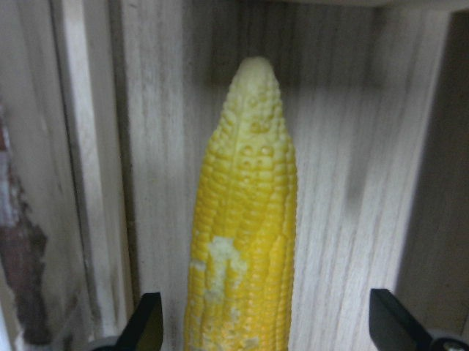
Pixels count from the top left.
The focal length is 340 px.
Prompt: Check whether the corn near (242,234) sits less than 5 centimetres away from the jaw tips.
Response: no

